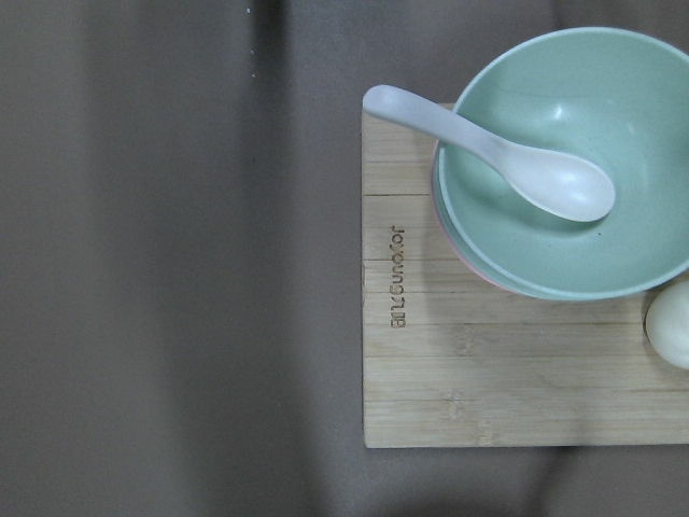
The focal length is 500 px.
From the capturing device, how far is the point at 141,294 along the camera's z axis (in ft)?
1.183

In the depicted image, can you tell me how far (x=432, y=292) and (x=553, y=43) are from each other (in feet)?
0.563

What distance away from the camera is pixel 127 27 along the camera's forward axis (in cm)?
35.8

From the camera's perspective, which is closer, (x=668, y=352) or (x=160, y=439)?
(x=668, y=352)

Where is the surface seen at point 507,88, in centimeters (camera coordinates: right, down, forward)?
(8.9, -9.2, 27.3)

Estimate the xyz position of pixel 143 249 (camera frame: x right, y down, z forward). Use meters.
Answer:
(-0.146, -0.005, 0.360)

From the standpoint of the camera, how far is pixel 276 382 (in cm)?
36.0

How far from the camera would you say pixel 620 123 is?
0.276 metres

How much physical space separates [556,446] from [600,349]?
0.251 ft

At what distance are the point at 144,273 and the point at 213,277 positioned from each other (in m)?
0.050

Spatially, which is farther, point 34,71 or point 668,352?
point 34,71

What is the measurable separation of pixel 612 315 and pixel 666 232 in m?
0.113

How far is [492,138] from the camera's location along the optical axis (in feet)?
0.873

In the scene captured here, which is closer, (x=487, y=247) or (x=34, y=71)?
(x=487, y=247)

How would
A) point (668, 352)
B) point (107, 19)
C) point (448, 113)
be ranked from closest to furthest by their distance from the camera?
point (448, 113), point (668, 352), point (107, 19)

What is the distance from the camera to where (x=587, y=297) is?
0.771 ft

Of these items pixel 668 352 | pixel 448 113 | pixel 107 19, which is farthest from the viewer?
pixel 107 19

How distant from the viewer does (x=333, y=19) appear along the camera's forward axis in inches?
14.00

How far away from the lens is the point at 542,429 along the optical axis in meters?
0.352

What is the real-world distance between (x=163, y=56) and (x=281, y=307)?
0.655 feet

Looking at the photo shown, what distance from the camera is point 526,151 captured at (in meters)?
0.277

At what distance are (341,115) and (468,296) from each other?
0.516 feet

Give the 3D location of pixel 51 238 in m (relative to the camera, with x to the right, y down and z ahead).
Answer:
(-0.214, -0.013, 0.361)
